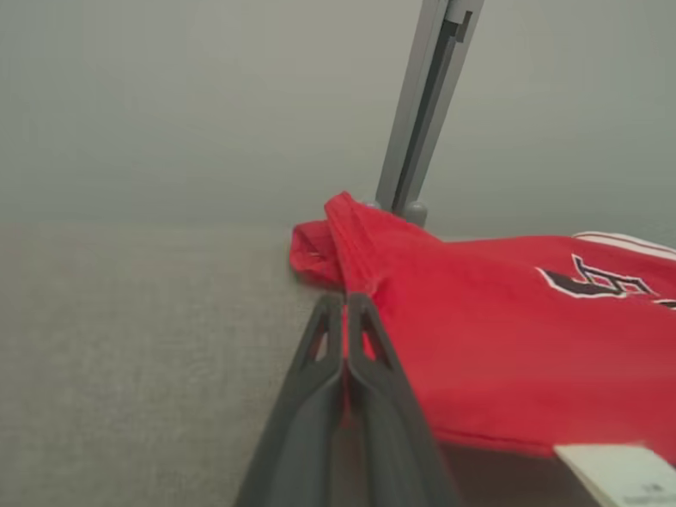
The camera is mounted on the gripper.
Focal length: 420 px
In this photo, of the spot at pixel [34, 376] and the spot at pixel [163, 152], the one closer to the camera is the spot at pixel [34, 376].
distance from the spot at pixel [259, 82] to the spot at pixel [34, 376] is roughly 16.4 inches
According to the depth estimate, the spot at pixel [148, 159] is 21.9 inches from the camera.
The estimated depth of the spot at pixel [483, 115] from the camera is 22.9 inches.
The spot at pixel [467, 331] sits 8.4 inches from the camera.
